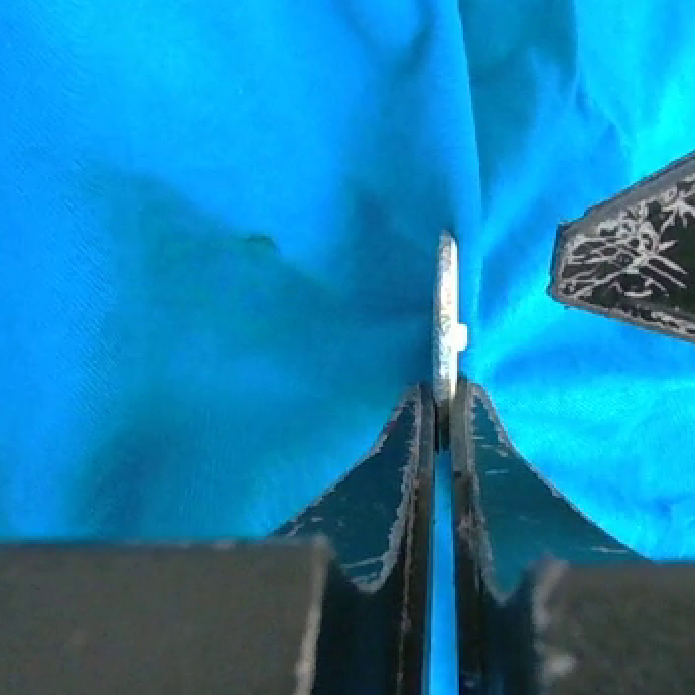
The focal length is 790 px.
From the wrist camera view, is the cloth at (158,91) on the gripper's left side? (Y/N) Answer: Y
What's the camera's distance to the cloth? Answer: about 13.2 cm
